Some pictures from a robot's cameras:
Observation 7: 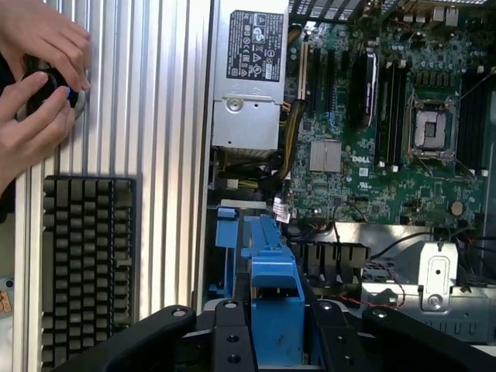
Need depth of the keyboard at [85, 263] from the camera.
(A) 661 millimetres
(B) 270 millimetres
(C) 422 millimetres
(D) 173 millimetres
C
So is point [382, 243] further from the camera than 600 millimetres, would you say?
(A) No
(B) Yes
A
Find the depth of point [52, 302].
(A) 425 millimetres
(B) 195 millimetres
A
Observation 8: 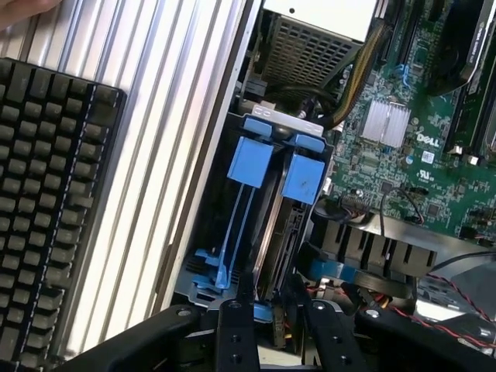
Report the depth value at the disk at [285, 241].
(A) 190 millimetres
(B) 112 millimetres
A
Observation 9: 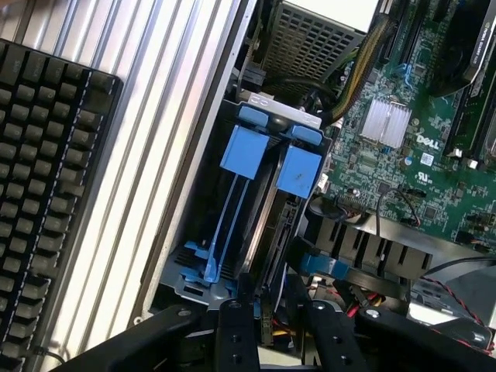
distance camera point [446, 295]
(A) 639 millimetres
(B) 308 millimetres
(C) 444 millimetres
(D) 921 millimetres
B
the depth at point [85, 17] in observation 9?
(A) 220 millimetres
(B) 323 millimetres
B
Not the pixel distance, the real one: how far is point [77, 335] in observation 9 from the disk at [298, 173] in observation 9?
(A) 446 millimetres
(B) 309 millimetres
B
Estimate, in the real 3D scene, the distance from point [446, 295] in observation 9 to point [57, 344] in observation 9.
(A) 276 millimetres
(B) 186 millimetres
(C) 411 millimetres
C
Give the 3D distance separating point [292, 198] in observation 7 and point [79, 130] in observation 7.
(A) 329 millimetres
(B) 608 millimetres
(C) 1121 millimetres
A
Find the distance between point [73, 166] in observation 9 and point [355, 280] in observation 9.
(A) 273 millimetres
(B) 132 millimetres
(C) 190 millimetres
A
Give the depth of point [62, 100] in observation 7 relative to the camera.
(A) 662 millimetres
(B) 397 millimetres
B
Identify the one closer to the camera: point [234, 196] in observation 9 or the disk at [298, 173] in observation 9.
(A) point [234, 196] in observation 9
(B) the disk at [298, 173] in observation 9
B
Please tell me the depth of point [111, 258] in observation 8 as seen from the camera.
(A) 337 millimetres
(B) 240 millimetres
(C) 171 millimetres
A
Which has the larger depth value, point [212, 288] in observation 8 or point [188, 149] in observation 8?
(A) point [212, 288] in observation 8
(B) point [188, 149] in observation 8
B
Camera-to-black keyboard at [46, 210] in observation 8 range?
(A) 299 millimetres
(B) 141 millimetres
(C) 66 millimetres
A
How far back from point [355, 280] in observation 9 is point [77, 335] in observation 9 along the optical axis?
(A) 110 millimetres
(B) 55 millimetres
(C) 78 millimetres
A
